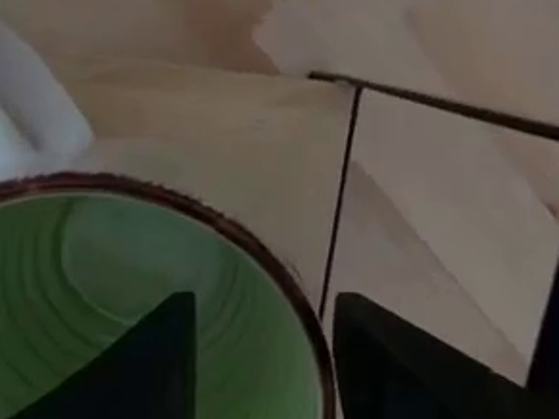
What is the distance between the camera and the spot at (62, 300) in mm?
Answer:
144 mm
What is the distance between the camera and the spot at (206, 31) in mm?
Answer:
233 mm
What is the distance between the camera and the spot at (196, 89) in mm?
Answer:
192 mm
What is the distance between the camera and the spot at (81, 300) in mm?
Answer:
150 mm
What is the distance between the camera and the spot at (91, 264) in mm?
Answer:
148 mm
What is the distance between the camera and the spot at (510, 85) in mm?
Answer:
253 mm
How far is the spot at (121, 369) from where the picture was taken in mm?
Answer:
73 mm
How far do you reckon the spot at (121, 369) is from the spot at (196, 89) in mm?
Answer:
133 mm
